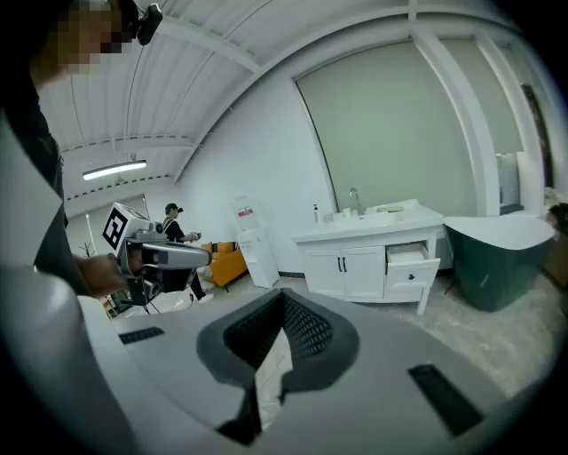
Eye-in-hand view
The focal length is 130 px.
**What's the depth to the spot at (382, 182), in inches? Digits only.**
43.7

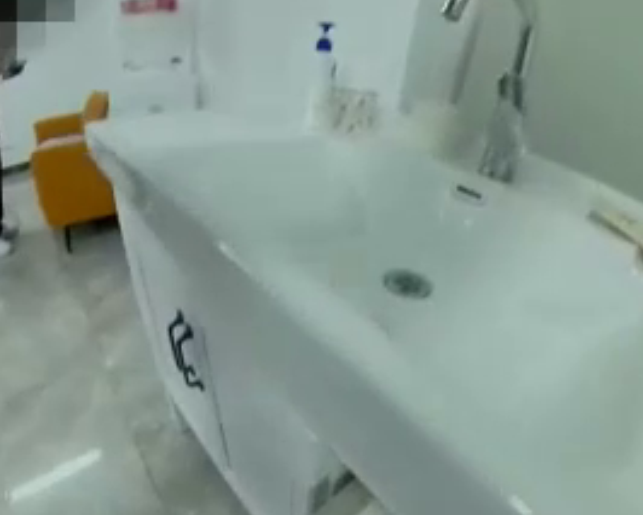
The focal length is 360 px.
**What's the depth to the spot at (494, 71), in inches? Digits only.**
26.8

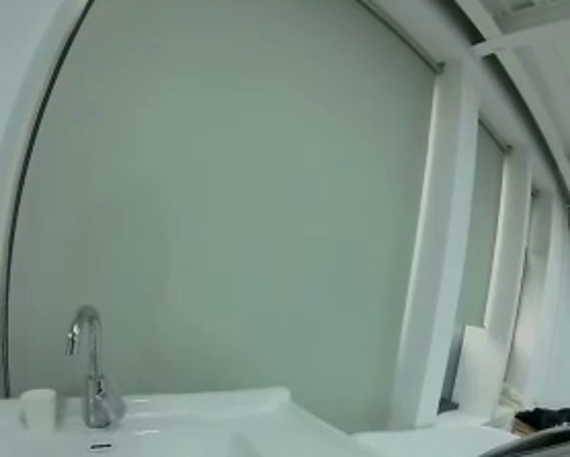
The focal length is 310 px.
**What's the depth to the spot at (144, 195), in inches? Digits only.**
34.5

